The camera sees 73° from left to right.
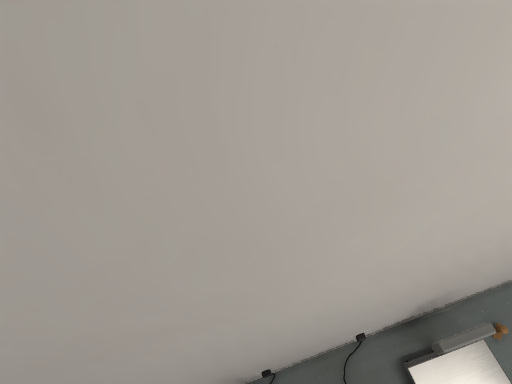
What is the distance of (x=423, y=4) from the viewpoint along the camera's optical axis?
0.147m

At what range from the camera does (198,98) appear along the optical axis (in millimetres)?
151

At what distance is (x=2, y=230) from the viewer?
0.182 m

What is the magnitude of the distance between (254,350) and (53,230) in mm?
741

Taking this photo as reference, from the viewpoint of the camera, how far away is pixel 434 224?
1.408 ft

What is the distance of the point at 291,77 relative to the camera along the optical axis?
15.8cm

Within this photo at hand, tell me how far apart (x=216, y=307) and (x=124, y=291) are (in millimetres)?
155

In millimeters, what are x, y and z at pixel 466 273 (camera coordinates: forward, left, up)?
(899, -547, -212)

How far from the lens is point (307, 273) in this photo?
1.411 ft

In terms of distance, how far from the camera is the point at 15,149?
0.142 m

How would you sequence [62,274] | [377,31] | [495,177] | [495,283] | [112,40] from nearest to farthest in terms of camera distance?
[112,40] → [377,31] → [62,274] → [495,177] → [495,283]

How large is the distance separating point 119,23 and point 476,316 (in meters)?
1.774

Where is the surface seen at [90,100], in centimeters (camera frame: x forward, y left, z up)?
(13.5, 6.5, 3.6)

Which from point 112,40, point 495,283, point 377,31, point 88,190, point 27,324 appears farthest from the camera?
point 495,283

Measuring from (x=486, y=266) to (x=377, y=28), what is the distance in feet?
3.207

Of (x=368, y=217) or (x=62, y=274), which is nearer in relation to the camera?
(x=62, y=274)

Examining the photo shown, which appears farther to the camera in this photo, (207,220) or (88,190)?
(207,220)

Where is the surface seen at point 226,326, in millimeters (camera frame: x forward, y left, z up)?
(529, 45, -206)

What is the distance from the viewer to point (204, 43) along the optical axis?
0.130 meters

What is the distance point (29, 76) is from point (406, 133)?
0.210 metres

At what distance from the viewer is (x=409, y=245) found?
18.71 inches

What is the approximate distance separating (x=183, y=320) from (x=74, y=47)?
37.5cm
